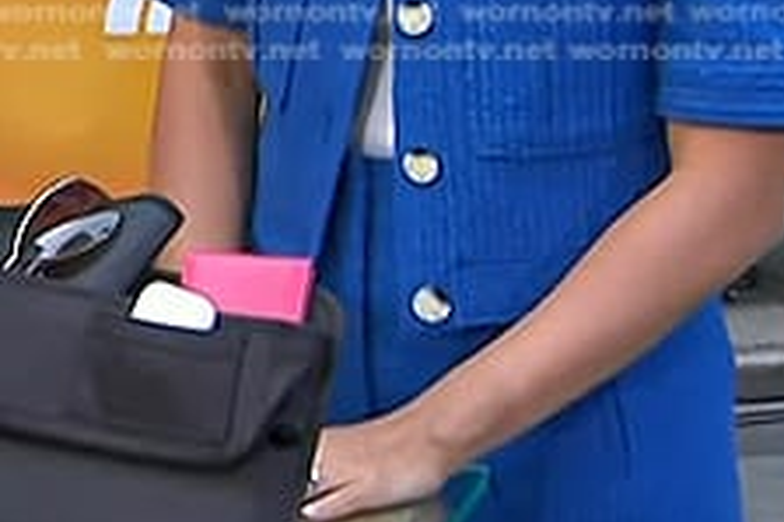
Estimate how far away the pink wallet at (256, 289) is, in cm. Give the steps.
Edges: (182, 278), (313, 292)
Physical span: about 9.7 cm
Apparent span = sqrt((313 - 182)^2 + (292 - 278)^2) = 132 px
Focal length: about 3260 px
Distance = focal length * physical span / apparent span = 3260 * 9.7 / 132 = 239.6 cm
